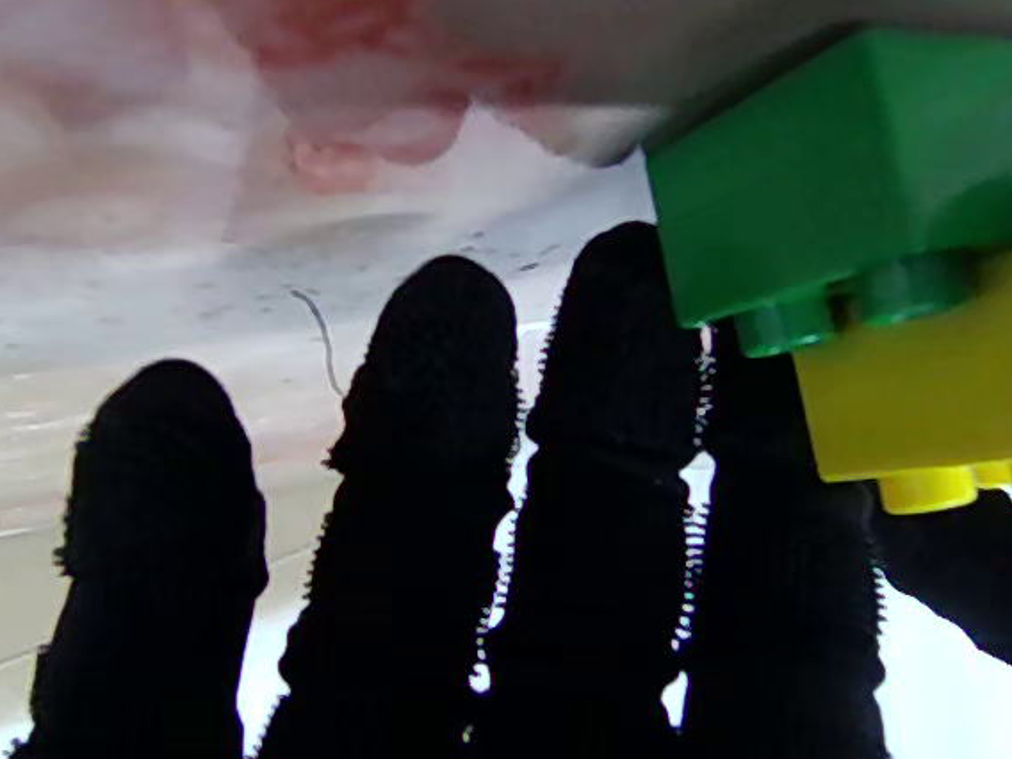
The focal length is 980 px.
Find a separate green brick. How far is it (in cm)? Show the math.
Location: (923, 146)
Endpoints: (844, 39), (903, 259)
Apparent size = √((903 − 844)² + (259 − 39)²) = 228 px
Real size ≈ 1.9 cm
Depth = focal length × real size / apparent size = 980 × 1.9 / 228 = 8.2 cm
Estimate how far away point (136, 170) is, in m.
0.083
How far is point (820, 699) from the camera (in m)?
0.104
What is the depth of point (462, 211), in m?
0.111
